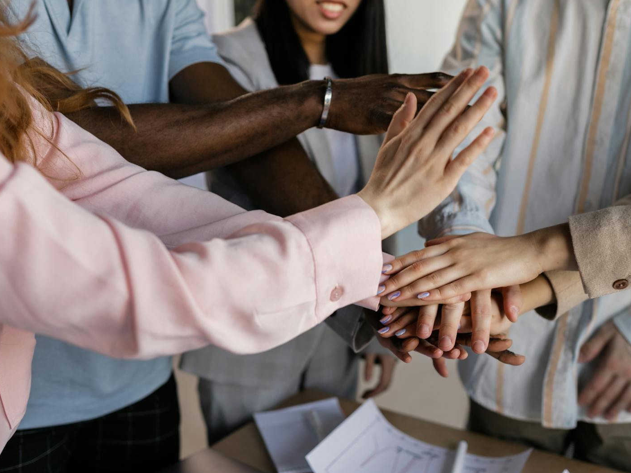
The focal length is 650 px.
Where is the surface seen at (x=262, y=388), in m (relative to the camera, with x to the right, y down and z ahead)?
(-0.12, 0.34, 1.47)

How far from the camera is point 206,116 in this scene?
41.4 inches

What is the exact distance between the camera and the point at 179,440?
133cm

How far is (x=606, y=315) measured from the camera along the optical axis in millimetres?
1186

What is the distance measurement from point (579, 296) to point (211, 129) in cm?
64

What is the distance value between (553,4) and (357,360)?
37.2 inches

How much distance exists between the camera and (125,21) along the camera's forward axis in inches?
46.1

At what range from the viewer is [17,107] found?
712 mm

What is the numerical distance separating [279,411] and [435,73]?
2.45 feet

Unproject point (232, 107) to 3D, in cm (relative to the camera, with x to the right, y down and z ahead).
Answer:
(-13, -21, 105)

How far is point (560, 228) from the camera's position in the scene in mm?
947

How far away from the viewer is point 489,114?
47.5 inches

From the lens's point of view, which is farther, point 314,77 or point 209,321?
point 314,77

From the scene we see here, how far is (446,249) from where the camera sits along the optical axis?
3.16ft

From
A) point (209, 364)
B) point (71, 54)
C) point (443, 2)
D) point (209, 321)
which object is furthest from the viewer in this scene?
point (443, 2)

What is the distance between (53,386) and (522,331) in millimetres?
866

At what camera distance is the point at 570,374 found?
3.97ft

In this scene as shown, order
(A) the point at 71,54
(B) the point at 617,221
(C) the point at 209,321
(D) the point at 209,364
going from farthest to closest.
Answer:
(D) the point at 209,364, (A) the point at 71,54, (B) the point at 617,221, (C) the point at 209,321

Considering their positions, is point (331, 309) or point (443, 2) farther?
point (443, 2)

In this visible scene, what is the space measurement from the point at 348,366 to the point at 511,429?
45 cm

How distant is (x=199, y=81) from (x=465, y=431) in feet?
2.68

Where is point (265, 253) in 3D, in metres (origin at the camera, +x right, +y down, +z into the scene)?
(-0.05, 0.02, 0.62)

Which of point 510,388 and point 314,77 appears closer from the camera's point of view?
point 510,388
